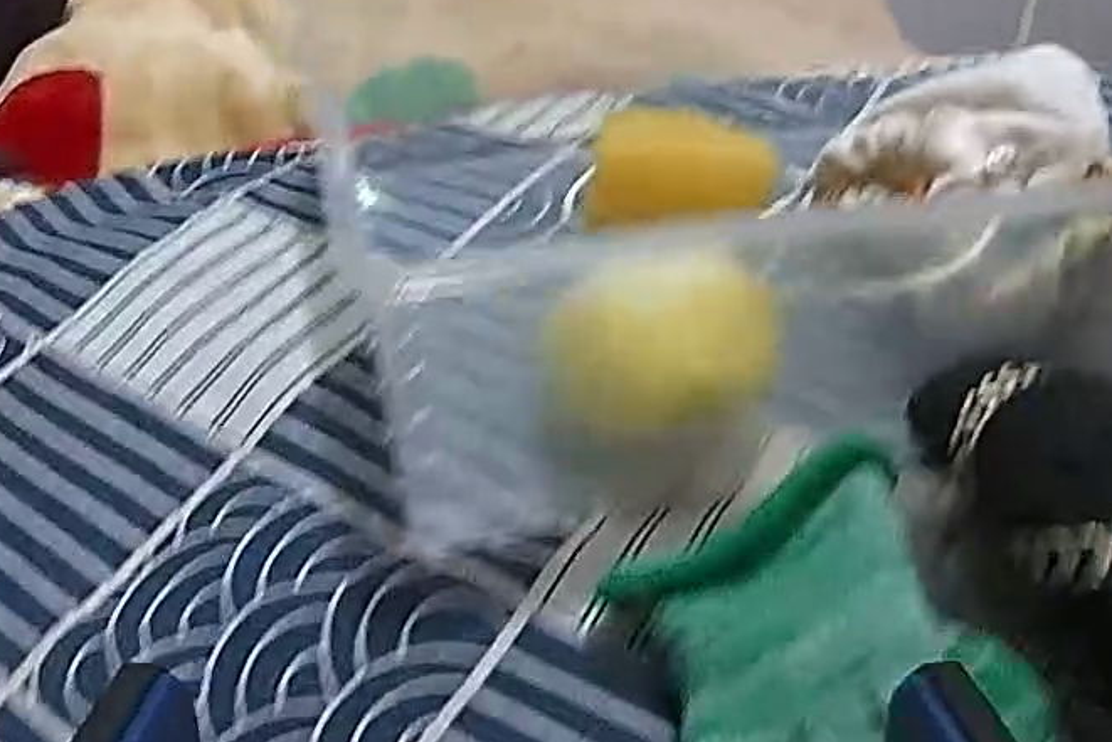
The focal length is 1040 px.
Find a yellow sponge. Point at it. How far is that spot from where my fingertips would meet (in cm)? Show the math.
Where the fingertips would meet: pixel (546, 675), depth ≈ 13.1 cm
Yellow sponge: pixel (660, 164), depth ≈ 22.0 cm
Forward = object depth - fingertip depth = 22.0 - 13.1 = 8.9 cm
Right of the fingertips ≈ 2.5 cm
Down from the fingertips ≈ -8.7 cm
Straight-line distance = √(forward² + right² + down²) = √(8.9² + 2.5² + (-8.7)²) = 12.7 cm
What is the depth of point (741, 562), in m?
0.17
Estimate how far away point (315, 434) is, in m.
0.23
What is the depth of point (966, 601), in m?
0.15
